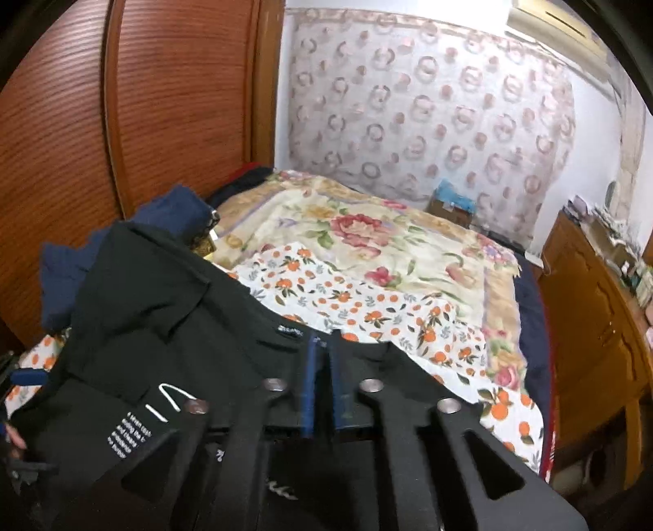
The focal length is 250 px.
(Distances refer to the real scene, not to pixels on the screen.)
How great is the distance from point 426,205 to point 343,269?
1.359 meters

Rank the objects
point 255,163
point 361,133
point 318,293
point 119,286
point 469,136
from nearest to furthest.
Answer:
point 119,286 < point 318,293 < point 255,163 < point 469,136 < point 361,133

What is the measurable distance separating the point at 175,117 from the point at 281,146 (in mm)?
1529

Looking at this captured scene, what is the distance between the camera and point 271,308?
1.044 ft

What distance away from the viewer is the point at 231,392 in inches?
8.71

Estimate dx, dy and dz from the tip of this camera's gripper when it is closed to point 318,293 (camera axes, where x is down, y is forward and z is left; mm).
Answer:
(22, 550, 4)

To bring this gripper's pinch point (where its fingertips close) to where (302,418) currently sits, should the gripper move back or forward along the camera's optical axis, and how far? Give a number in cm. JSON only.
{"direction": "back", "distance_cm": 6.1}

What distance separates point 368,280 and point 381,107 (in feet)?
4.886

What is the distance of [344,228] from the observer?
1.032 meters

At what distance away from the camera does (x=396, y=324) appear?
569 millimetres

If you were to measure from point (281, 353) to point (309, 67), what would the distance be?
2.157m

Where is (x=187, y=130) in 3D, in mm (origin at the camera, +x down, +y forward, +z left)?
(-559, 782, 525)

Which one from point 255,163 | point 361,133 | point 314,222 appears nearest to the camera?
point 314,222

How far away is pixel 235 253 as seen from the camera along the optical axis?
0.812 m

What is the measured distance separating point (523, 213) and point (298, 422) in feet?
6.849

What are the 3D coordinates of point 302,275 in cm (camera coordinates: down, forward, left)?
(1.1, 68.7, 4.7)

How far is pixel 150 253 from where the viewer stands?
25.9 centimetres

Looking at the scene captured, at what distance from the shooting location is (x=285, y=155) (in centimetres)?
214.5

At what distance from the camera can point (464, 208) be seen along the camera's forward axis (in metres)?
1.500

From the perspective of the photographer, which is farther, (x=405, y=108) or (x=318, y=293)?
(x=405, y=108)

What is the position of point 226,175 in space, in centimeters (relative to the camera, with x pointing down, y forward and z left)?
(-46.1, 109.8, 45.1)

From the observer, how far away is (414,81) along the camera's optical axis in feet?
4.333

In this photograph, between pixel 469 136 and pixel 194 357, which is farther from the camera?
pixel 469 136

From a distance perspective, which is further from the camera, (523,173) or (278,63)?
(278,63)

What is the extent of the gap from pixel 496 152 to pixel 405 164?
0.729 metres

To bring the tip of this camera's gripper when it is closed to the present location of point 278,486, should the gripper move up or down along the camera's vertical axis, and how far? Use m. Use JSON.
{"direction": "down", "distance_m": 0.148}

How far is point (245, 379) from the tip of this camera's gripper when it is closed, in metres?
0.151
